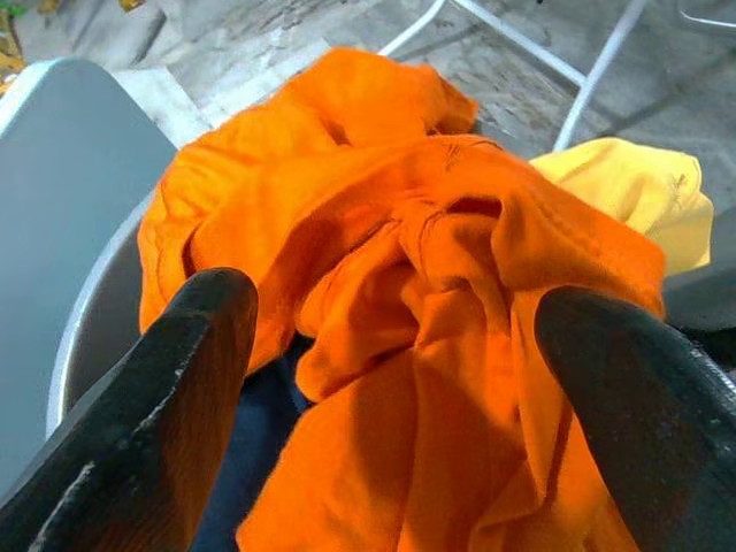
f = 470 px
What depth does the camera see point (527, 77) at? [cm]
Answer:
~99.6cm
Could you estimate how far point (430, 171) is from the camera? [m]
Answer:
~0.155m
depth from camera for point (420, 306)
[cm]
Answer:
~14.7cm
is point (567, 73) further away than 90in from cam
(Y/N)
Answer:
N
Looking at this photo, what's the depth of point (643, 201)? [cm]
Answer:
~20.8cm
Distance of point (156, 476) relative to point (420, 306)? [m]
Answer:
~0.100m
